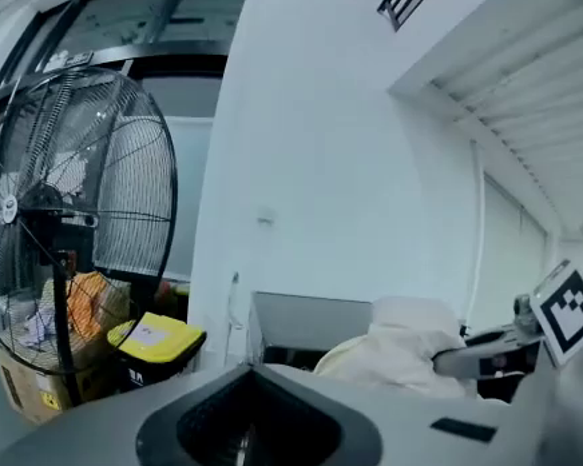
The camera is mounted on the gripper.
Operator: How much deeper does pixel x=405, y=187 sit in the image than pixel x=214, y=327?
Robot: About 0.4 m
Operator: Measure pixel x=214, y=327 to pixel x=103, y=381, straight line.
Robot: About 0.7 m
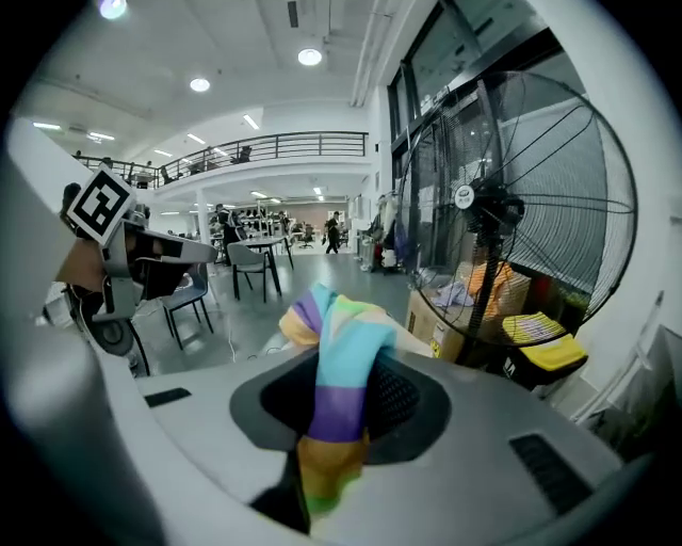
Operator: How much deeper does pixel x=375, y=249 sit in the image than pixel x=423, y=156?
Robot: About 1.0 m
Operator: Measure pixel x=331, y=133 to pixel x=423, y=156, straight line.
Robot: About 3.3 m
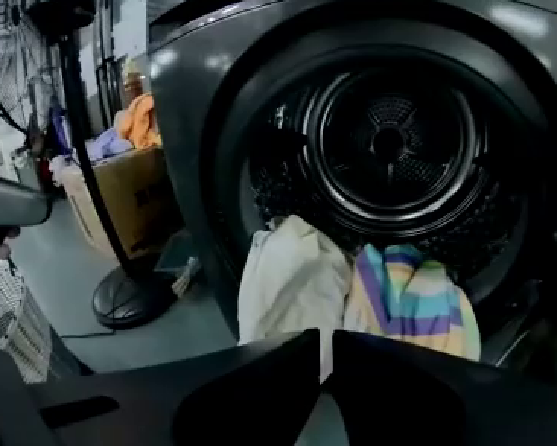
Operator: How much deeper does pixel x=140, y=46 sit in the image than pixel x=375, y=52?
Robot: About 1.3 m
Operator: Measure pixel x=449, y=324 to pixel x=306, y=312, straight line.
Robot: About 0.2 m
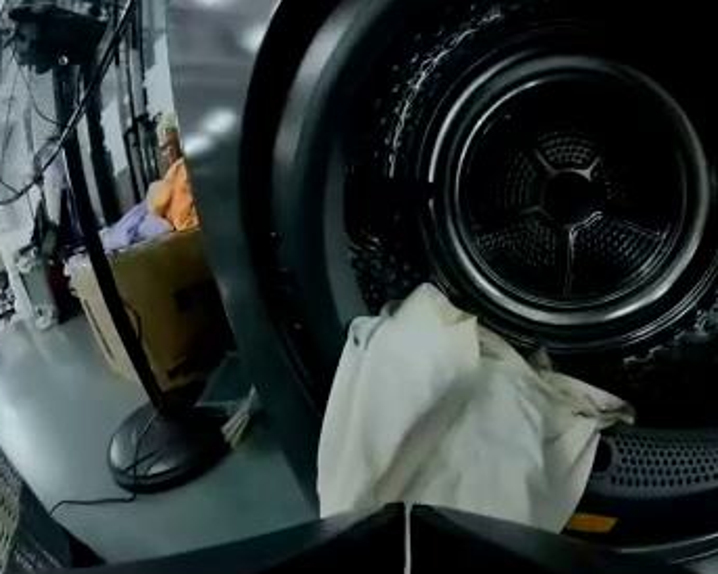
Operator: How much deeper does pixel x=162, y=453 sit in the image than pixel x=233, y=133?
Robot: About 0.4 m
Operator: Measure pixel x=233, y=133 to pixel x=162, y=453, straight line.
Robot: About 0.8 m
